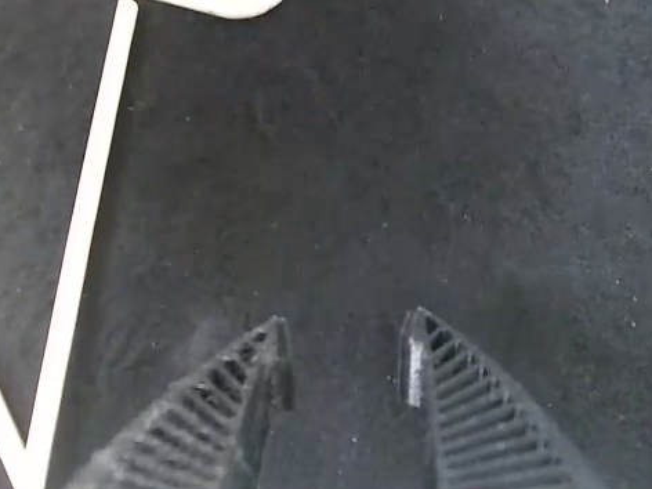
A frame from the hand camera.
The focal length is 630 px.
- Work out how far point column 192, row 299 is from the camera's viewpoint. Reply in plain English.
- Approximately 171 mm.
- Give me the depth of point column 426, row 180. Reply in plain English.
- Its depth is about 175 mm.
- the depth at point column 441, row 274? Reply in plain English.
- Looks like 170 mm.
